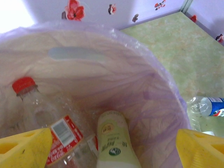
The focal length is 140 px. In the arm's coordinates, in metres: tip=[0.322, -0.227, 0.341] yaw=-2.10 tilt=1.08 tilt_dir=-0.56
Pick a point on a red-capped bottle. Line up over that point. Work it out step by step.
Red-capped bottle: pixel (26, 91)
Spot straight below the gripper: (106, 159)
Error right in the picture ≈ -0.126 m
Error up in the picture ≈ 0.070 m
Picture right, in the arm's axes = (cos(yaw), sin(yaw)) = (cos(-2.10), sin(-2.10)) = (-0.505, -0.863)
Picture up, in the arm's axes = (-sin(yaw), cos(yaw)) = (0.863, -0.505)
Move = error right × picture right + error up × picture up = -0.126 × (-0.505, -0.863) + 0.070 × (0.863, -0.505) = (0.124, 0.073) m
New position = tip + move = (0.322, -0.227) + (0.124, 0.073) = (0.446, -0.154) m
Distance to move = √(0.124² + 0.073²) = 0.144 m
Lined up before moving (within 0.02 m)? 0.144 ≥ 0.02, so no
